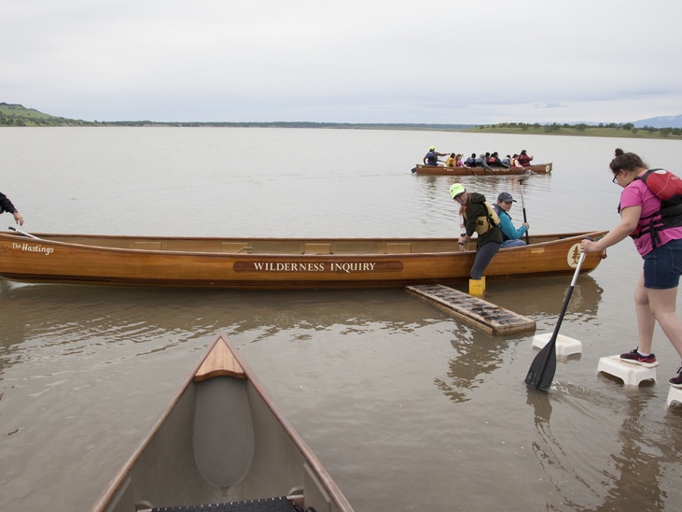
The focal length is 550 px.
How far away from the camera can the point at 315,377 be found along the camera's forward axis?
21.7ft

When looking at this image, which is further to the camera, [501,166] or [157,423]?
[501,166]

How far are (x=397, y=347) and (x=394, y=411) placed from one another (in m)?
1.90

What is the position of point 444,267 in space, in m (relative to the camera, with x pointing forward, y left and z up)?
(10.21, -1.93, -0.22)

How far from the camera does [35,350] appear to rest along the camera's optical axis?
7.18 metres

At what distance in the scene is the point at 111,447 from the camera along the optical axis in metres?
5.02

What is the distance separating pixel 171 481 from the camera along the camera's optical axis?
3936mm

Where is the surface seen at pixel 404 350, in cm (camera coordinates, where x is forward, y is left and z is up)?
(754, -87, -130)

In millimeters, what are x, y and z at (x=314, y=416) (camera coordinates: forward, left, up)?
(5683, 271, -1655)

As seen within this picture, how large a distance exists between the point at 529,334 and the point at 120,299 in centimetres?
672

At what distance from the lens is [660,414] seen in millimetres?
5815

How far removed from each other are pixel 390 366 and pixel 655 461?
300 centimetres

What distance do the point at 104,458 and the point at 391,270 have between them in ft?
20.0

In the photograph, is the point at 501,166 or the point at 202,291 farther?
the point at 501,166

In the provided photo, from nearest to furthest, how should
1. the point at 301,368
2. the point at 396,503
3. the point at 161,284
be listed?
1. the point at 396,503
2. the point at 301,368
3. the point at 161,284

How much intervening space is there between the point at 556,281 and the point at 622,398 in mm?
5555

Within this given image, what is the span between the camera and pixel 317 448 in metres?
5.09

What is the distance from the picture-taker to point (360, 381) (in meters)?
6.49

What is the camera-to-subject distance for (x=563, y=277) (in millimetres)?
11526

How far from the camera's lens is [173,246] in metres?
11.1

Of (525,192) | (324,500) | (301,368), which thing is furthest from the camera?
(525,192)

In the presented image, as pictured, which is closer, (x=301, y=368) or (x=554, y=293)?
(x=301, y=368)

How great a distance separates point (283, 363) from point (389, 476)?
2664 mm
